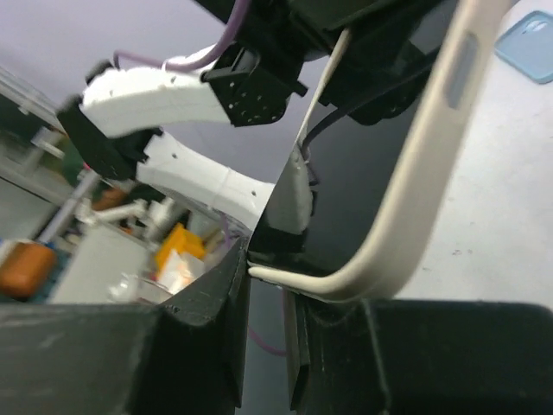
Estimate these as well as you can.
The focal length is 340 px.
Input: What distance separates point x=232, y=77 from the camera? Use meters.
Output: about 0.279 meters
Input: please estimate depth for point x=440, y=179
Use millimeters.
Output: about 70 millimeters
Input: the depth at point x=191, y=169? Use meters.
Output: about 0.468 meters
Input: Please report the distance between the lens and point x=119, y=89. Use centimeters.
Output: about 35.5 centimeters
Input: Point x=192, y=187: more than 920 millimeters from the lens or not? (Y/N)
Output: N
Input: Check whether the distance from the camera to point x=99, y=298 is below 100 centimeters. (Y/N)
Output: N
